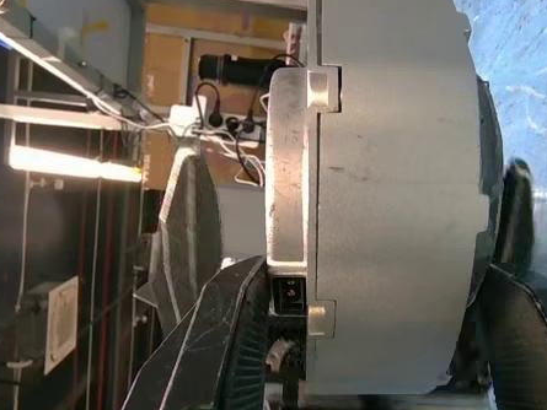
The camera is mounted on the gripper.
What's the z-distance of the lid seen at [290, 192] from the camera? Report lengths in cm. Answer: 9.1 cm
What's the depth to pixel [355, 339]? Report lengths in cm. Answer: 8.4 cm
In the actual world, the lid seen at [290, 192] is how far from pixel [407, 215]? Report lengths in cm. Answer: 2.3 cm
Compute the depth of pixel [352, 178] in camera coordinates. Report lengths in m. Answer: 0.078 m
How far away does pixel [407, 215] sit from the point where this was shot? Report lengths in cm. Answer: 7.7 cm
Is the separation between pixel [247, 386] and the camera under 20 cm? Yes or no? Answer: Yes
